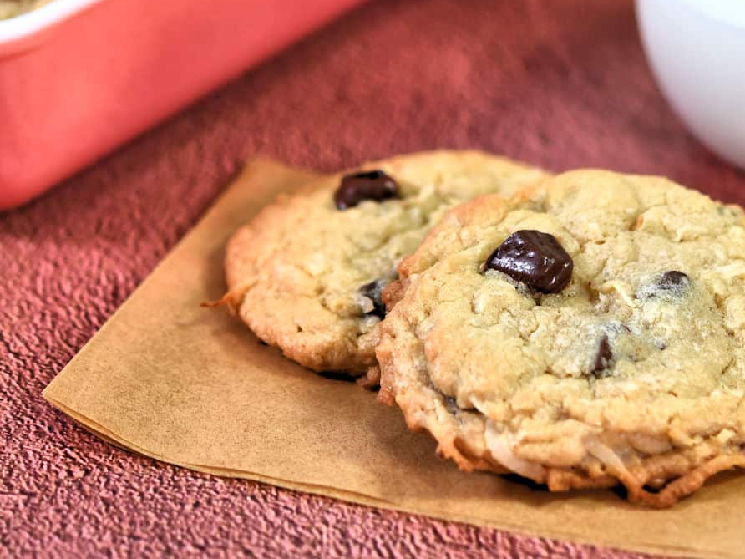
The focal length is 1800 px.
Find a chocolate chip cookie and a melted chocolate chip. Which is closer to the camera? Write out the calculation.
Chocolate chip cookie: pixel (347, 251), depth ≈ 33.3 cm
Melted chocolate chip: pixel (534, 261), depth ≈ 30.1 cm
Depths: 30.1 < 33.3
Closer to the camera: melted chocolate chip
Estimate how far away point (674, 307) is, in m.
0.30
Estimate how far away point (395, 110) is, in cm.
40.4
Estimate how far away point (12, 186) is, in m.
0.36
